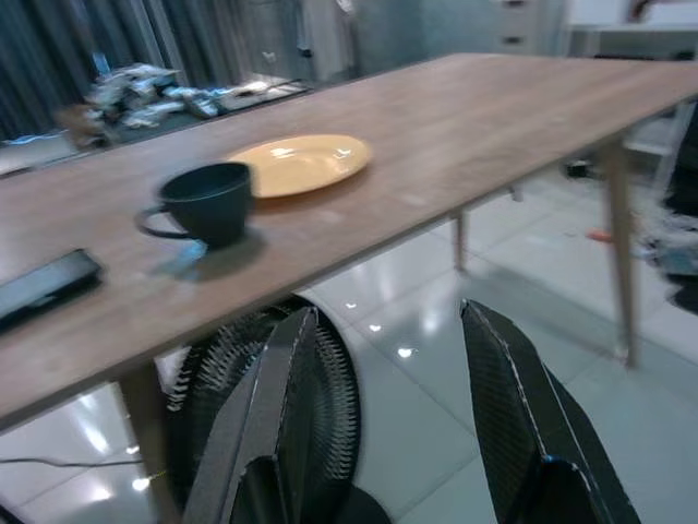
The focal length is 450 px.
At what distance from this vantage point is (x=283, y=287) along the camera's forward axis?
1.175 feet

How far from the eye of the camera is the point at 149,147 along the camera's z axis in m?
0.800

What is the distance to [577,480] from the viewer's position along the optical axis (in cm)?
6.2

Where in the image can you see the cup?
(208,202)

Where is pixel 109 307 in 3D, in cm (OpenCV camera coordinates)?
(-20.5, 3.9, 37.1)

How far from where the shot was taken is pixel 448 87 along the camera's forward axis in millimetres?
852

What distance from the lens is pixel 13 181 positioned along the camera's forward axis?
2.503 feet

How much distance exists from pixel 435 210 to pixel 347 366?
0.290 meters

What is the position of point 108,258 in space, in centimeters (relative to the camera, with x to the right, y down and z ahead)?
(-24.8, -0.3, 44.6)

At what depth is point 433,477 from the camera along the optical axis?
92.7cm

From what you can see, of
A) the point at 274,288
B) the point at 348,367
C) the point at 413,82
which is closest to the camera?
the point at 274,288

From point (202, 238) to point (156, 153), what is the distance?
44.3cm

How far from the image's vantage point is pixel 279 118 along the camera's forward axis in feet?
2.748

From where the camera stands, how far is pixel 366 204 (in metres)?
0.463

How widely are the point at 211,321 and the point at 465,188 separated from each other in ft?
0.930

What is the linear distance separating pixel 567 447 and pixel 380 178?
468mm

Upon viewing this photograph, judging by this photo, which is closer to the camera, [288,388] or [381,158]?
[288,388]

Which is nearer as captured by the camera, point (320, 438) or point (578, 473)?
point (578, 473)
